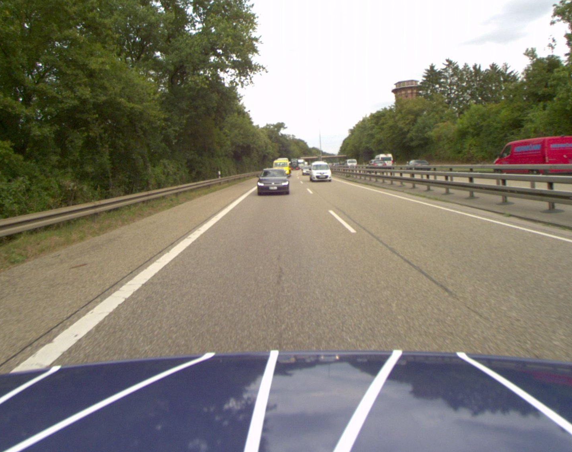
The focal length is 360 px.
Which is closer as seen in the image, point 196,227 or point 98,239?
point 98,239

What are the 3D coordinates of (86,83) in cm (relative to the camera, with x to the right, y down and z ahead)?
(-780, -552, 1322)

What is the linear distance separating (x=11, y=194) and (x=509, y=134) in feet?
142

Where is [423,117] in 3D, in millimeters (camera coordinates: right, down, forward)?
(23957, -19181, 62475)

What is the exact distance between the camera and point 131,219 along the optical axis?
38.2ft

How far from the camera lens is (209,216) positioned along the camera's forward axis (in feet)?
41.8

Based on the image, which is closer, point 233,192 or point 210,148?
point 233,192

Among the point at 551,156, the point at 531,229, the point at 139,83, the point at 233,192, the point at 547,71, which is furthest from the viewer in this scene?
the point at 547,71

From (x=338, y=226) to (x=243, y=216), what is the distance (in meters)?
3.89

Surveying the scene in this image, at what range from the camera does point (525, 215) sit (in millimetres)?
10184

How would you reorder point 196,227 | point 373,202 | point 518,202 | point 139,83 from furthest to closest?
point 139,83 > point 373,202 > point 518,202 > point 196,227

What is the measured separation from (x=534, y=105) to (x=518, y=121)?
7.27ft

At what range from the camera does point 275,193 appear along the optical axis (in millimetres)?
21064

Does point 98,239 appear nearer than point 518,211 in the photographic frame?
Yes

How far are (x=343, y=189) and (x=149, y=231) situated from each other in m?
14.9

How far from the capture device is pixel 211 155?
127ft

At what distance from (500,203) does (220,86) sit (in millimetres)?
21616

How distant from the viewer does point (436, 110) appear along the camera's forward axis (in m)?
65.2

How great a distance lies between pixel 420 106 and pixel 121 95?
5941 centimetres

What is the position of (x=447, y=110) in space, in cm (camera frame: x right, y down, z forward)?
(2749, -1972, 6084)

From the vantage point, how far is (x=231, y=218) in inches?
479

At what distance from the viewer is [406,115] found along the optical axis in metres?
68.3

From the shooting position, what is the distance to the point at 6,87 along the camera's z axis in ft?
45.8
